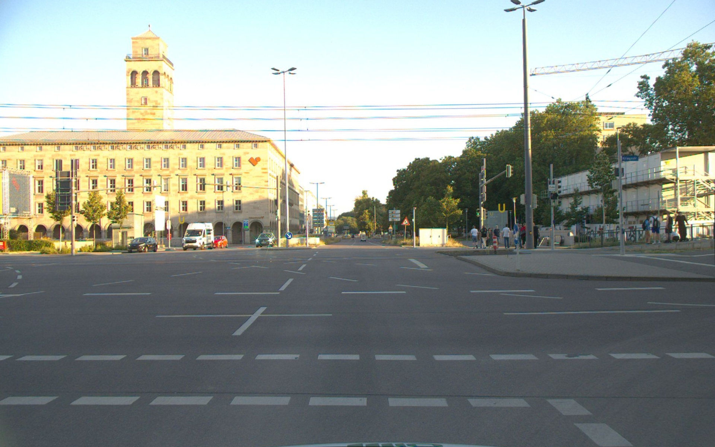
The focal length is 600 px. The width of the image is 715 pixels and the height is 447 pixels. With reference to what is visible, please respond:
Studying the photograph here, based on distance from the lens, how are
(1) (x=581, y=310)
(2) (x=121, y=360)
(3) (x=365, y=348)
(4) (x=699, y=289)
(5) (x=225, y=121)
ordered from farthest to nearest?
(5) (x=225, y=121), (4) (x=699, y=289), (1) (x=581, y=310), (3) (x=365, y=348), (2) (x=121, y=360)

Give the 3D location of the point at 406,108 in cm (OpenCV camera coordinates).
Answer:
(196, -479, 2723)

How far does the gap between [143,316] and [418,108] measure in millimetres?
19236

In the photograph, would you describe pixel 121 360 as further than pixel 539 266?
No

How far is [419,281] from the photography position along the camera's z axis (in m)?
16.1

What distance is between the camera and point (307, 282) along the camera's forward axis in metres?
16.4

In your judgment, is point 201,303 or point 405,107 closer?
point 201,303

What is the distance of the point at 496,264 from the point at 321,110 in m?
11.4

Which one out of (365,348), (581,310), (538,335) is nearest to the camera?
(365,348)

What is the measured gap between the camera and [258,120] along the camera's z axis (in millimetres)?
29312

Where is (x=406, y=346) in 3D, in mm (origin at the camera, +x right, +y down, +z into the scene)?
(553, 1543, 7689)

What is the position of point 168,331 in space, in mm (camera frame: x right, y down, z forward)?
(-2874, 1570, 8885)

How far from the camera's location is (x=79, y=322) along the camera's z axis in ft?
31.7

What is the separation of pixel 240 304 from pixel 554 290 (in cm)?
694

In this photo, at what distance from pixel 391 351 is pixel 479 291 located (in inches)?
257

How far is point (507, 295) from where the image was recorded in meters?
12.8

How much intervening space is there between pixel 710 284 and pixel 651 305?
3.99 metres

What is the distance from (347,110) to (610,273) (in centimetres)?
1492

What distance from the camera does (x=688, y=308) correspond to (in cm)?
1040

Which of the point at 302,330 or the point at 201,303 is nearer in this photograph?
the point at 302,330

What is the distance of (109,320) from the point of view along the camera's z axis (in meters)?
9.87

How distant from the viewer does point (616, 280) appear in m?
15.0

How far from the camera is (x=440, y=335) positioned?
27.6ft
